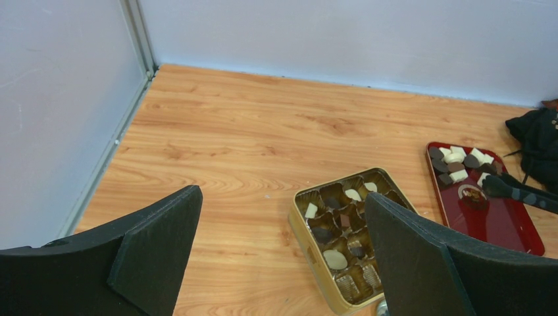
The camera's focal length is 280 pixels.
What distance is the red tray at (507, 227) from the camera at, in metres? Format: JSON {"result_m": 0.514}
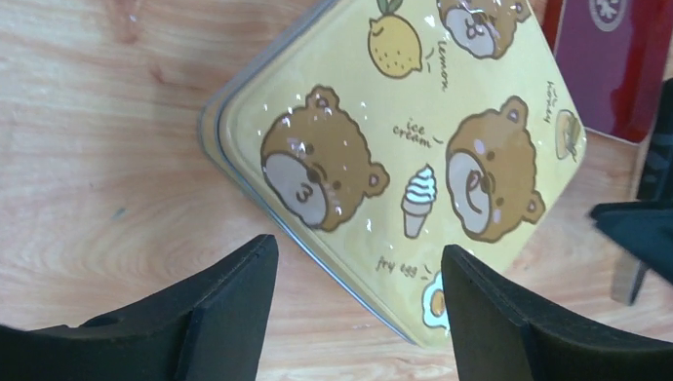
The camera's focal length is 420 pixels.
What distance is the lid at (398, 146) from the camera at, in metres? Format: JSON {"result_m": 0.207}
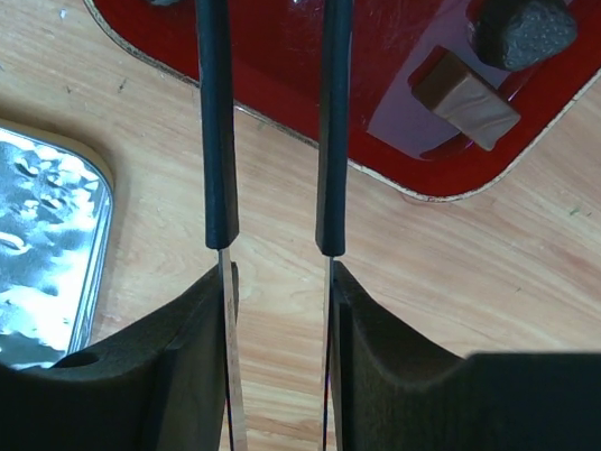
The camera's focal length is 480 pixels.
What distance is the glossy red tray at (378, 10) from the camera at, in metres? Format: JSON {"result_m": 0.163}
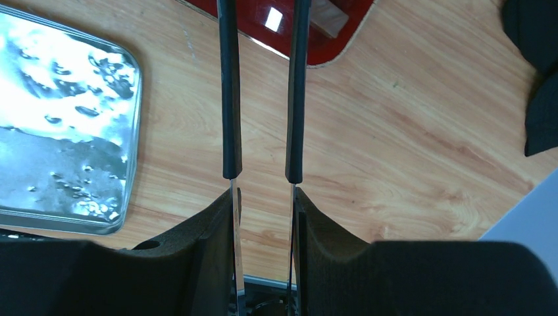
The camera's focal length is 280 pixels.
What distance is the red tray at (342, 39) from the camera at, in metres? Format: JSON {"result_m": 0.210}
